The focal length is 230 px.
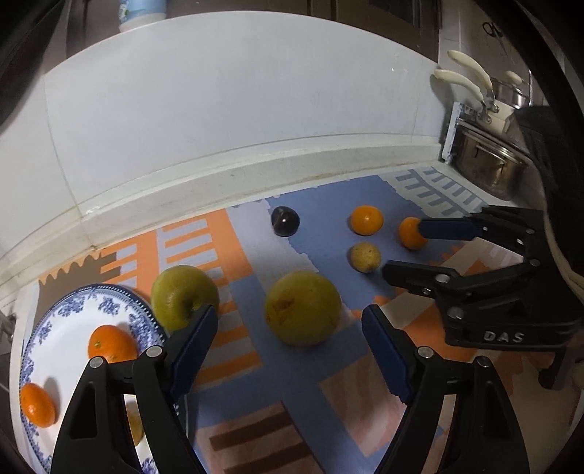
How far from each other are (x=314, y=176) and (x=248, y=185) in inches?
3.92

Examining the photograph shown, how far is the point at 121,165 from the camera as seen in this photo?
194 mm

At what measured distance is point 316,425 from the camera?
0.333 ft

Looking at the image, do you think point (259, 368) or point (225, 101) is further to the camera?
point (225, 101)

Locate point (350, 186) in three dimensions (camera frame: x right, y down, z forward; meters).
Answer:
(0.085, -0.086, 0.300)

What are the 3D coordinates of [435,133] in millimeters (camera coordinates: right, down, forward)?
(355, -275, 407)

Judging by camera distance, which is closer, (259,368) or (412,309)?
(259,368)

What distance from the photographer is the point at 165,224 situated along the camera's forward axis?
24.0 centimetres

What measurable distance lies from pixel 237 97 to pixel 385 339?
0.883ft

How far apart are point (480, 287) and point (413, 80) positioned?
0.419 m

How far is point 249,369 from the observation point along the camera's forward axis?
130 millimetres

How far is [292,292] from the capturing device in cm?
12.2

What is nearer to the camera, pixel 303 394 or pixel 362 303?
pixel 303 394

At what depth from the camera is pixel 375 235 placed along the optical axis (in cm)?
22.6

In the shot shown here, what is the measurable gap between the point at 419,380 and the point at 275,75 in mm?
303

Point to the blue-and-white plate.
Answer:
[40,328]

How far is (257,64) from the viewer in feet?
0.635

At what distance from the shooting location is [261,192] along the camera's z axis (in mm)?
281
